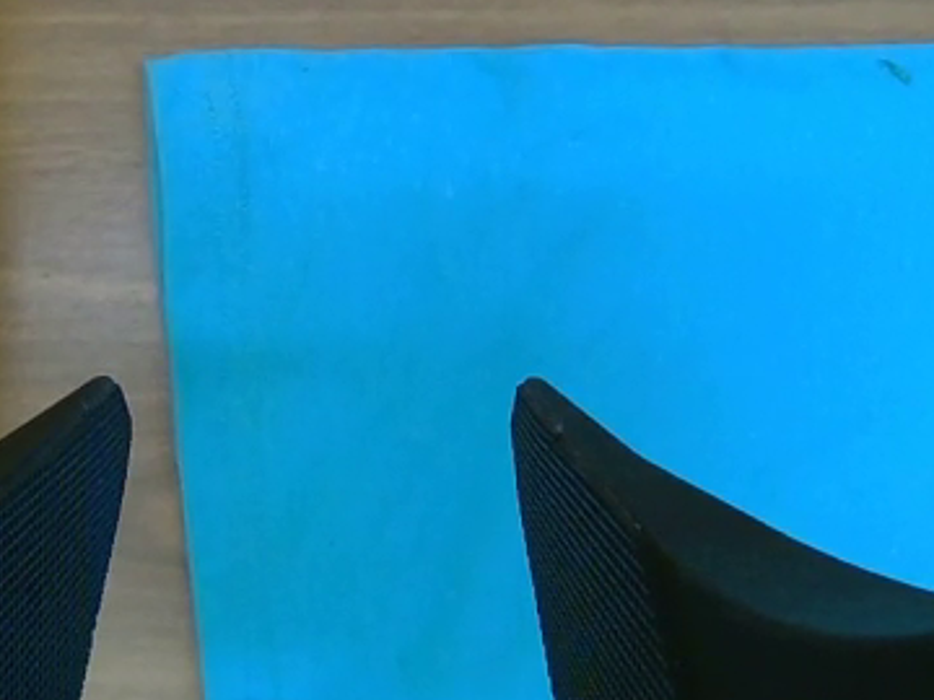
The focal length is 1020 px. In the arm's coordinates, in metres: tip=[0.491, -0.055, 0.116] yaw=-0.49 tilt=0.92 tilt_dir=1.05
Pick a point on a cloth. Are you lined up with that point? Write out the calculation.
Cloth: at (860, 286)
Where the gripper would land, going straight down: (314, 371)
Offset right in the image ≈ 0.134 m
Offset up in the image ≈ 0.021 m
Image right, in the arm's axes = (cos(yaw), sin(yaw)) = (cos(-0.49), sin(-0.49)) = (0.882, -0.471)
Image up, in the arm's axes = (-sin(yaw), cos(yaw)) = (0.471, 0.882)
Move = offset right × image right + offset up × image up = 0.134 × (0.882, -0.471) + 0.021 × (0.471, 0.882) = (0.128, -0.045) m
New position = tip + move = (0.491, -0.055) + (0.128, -0.045) = (0.619, -0.100) m
Length of the move = √(0.128² + (-0.045)²) = 0.136 m
Lined up (within 0.02 m)? 0.136 ≥ 0.02, so no
